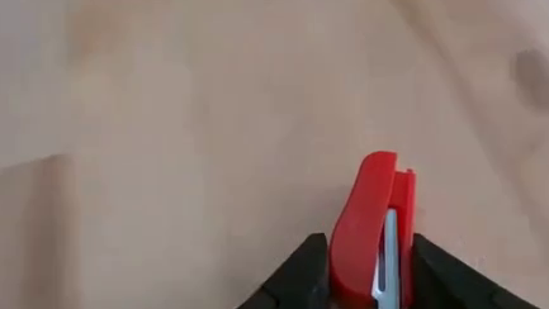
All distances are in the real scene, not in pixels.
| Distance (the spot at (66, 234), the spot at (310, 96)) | 8.4 cm |
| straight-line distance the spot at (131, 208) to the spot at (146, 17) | 7.9 cm |
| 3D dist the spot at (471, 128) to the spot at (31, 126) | 14.4 cm |
